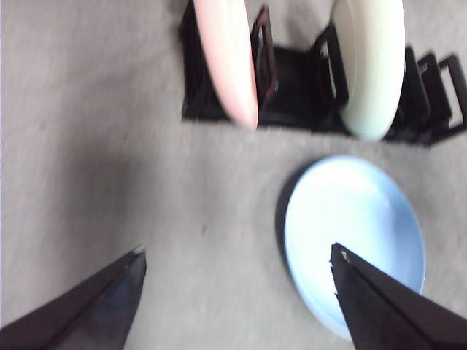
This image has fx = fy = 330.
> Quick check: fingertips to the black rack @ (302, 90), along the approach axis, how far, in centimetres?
About 34.2 centimetres along the axis.
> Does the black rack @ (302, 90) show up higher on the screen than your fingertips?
Yes.
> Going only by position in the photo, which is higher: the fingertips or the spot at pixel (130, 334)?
The fingertips are higher in the photo.
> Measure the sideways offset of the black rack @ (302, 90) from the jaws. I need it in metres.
Around 0.082 metres to the right.
